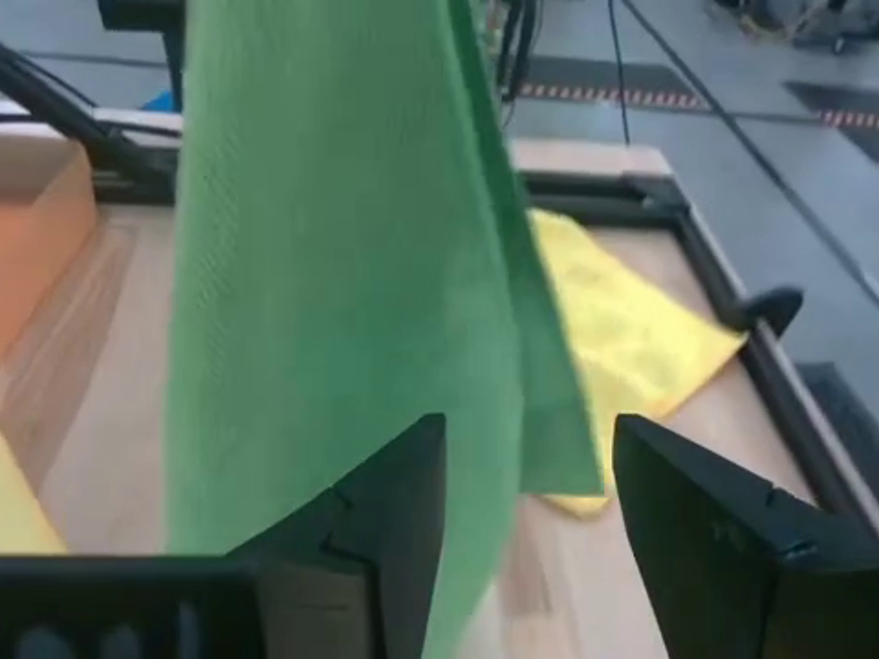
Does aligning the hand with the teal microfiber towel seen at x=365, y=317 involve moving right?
Nope.

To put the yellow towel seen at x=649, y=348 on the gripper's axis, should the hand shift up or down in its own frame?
Down.

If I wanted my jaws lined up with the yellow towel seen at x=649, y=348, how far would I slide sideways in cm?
12.9 centimetres right.

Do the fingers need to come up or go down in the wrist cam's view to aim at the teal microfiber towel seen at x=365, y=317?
Up.

